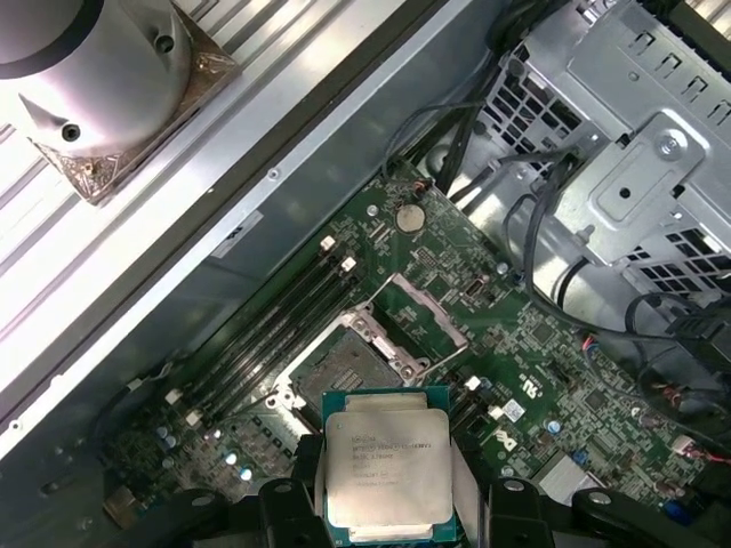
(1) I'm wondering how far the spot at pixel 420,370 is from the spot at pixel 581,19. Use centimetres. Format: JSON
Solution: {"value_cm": 22.8}
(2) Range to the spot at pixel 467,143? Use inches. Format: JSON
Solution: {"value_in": 13.3}
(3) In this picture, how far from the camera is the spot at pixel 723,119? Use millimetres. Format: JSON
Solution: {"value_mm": 241}
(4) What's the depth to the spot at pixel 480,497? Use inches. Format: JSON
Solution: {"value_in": 4.5}
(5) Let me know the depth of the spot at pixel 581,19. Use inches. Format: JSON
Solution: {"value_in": 9.8}
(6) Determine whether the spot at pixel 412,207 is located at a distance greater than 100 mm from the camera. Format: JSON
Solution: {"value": true}
